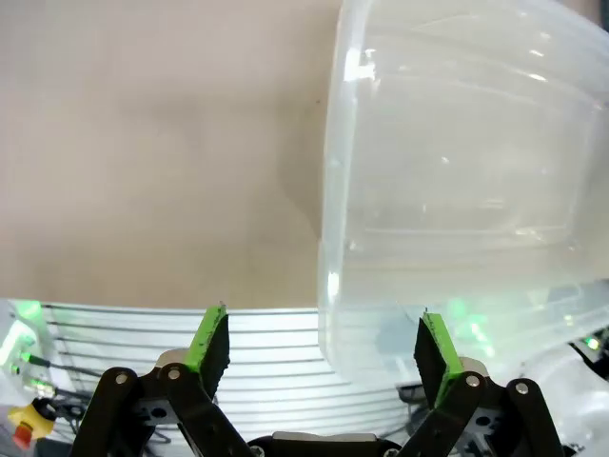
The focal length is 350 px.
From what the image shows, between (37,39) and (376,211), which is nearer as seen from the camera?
(37,39)

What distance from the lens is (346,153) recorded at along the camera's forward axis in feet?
0.825

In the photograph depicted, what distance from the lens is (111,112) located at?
0.190 metres

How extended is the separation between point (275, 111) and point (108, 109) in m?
0.113

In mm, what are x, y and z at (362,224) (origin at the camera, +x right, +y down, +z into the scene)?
(54, -10, 280)

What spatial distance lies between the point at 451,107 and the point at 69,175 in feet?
0.965

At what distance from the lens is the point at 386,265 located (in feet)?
0.974

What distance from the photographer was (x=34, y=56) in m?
0.155

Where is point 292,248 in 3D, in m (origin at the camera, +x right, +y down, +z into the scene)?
(-0.003, 0.009, 0.267)

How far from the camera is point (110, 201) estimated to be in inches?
8.23

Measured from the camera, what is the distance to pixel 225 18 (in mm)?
195

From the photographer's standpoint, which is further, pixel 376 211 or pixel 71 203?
pixel 376 211

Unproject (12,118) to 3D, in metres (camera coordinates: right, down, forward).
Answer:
(-0.186, -0.077, 0.161)

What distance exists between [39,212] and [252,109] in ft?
0.539

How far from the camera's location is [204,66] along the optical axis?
0.201 meters

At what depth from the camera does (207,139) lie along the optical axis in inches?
8.60

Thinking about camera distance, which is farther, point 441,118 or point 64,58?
point 441,118

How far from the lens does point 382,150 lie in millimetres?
259

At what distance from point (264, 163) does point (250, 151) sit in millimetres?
13

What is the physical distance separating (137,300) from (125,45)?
180 mm

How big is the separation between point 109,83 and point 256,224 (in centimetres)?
14.3
